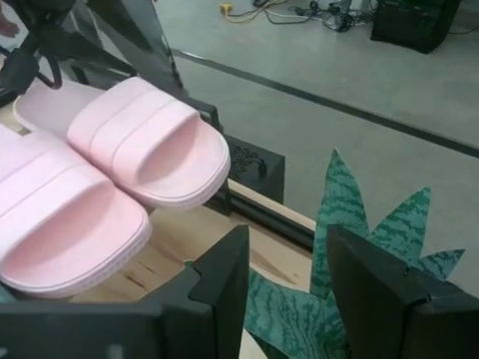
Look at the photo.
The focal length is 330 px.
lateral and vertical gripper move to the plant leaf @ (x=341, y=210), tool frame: right 0.05 m; down 0.04 m
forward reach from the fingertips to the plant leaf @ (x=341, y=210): 0.11 m
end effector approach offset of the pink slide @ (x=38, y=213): 0.10 m
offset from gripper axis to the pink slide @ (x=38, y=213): left 0.16 m; down 0.04 m
